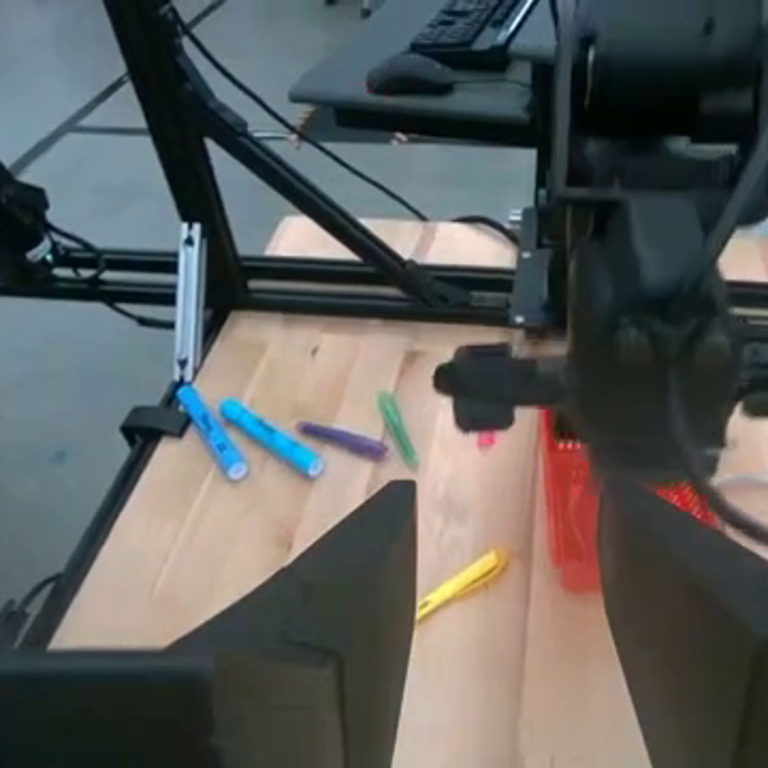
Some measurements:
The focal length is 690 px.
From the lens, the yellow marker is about five hundred seven millimetres away.
